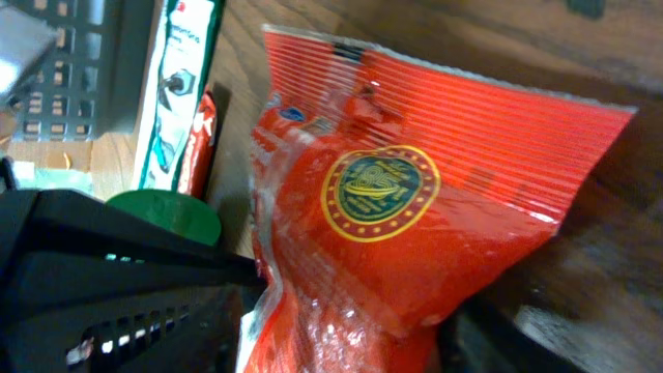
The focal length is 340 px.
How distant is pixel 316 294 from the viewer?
83mm

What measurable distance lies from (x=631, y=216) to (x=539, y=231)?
0.75 inches

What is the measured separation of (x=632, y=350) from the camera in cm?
6.6

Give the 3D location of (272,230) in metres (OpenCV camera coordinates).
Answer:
(-0.016, 0.013, 0.100)

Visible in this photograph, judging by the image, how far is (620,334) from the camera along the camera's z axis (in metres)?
0.067

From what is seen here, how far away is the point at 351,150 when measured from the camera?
3.62 inches

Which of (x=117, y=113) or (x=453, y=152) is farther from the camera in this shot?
(x=117, y=113)

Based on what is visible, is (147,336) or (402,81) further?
(147,336)

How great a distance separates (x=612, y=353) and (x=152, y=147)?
1.054 feet

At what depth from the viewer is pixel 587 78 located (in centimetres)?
7.3

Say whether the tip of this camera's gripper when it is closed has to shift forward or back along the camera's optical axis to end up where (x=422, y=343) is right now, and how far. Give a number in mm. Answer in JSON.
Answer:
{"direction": "back", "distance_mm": 26}

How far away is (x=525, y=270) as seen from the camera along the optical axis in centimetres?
8.0

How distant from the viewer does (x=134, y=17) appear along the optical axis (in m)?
0.365

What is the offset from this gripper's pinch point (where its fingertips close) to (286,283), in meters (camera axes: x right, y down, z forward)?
(-0.012, -0.007, 0.000)

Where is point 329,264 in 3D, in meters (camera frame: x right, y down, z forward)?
(0.000, 0.019, 0.080)

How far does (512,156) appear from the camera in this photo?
0.229ft

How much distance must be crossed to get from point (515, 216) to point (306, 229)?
0.158 ft

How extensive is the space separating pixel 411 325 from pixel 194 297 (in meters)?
0.081

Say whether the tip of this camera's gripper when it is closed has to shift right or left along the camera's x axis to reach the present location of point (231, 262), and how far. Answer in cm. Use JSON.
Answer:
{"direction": "left", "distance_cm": 3.9}

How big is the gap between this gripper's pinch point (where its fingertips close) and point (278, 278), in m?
0.017

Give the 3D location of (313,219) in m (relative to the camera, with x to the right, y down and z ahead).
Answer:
(-0.004, 0.009, 0.086)

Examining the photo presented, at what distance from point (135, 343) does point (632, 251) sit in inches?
5.81

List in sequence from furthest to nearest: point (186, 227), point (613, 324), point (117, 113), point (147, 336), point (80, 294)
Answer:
point (117, 113)
point (186, 227)
point (147, 336)
point (80, 294)
point (613, 324)

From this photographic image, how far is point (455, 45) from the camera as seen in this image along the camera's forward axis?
9.7cm

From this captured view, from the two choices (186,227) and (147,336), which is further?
(186,227)

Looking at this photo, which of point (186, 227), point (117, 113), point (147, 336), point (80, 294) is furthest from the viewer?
point (117, 113)
